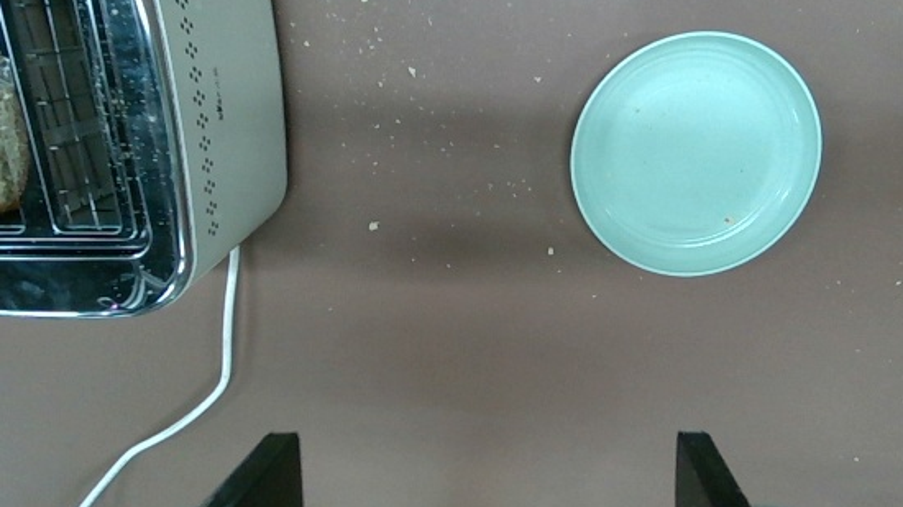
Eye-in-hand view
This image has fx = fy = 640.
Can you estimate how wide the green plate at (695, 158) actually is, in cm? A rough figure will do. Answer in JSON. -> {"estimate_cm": 20}
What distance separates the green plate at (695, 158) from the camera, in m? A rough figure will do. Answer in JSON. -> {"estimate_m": 0.52}
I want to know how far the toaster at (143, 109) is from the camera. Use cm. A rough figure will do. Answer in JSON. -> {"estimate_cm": 32}
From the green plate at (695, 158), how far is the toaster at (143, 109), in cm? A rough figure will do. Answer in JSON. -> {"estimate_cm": 39}
